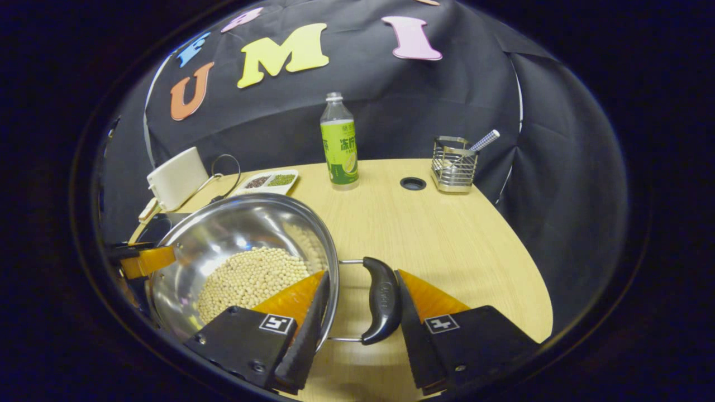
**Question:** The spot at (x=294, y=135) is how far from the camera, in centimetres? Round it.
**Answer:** Close to 55cm.

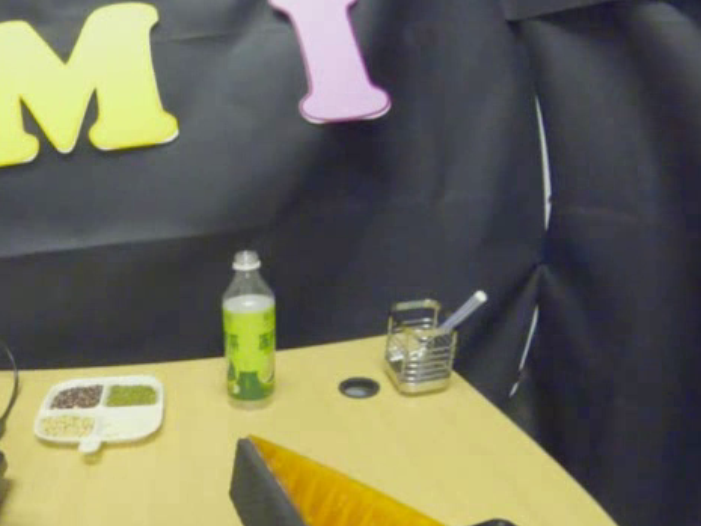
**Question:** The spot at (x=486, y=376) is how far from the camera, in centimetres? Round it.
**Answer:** Close to 109cm.

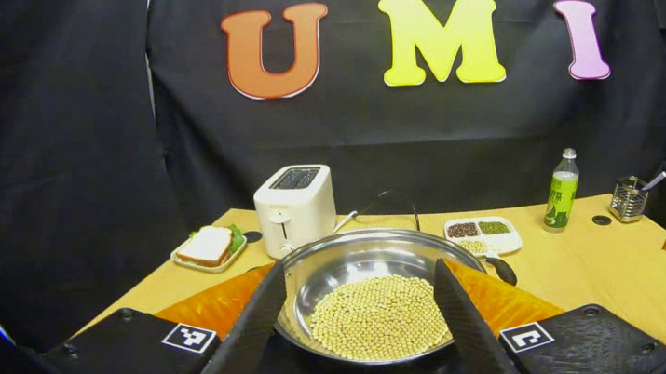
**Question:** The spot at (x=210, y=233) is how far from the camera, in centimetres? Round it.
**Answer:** Close to 58cm.

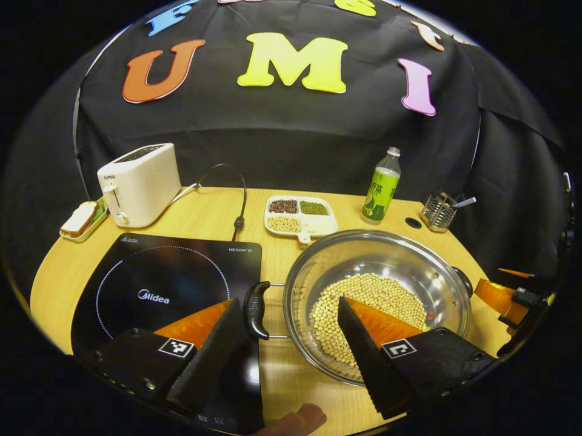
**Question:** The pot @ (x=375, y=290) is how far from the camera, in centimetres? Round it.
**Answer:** Close to 24cm.

